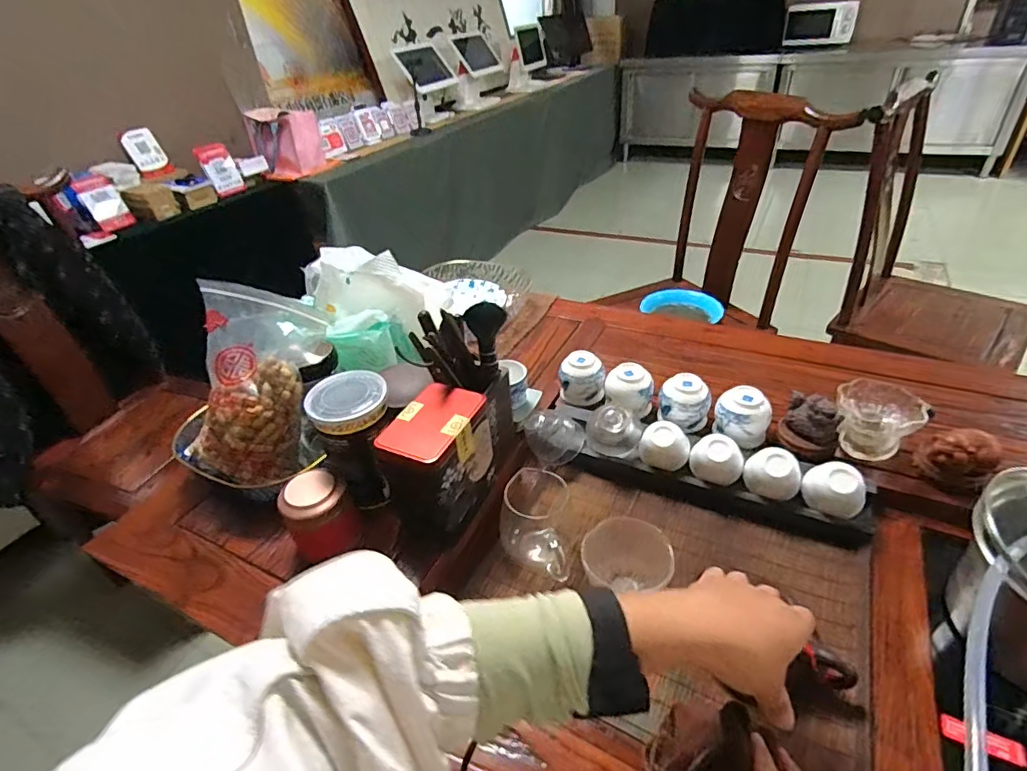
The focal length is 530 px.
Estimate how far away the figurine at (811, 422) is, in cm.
65.3
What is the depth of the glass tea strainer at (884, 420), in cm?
65.2
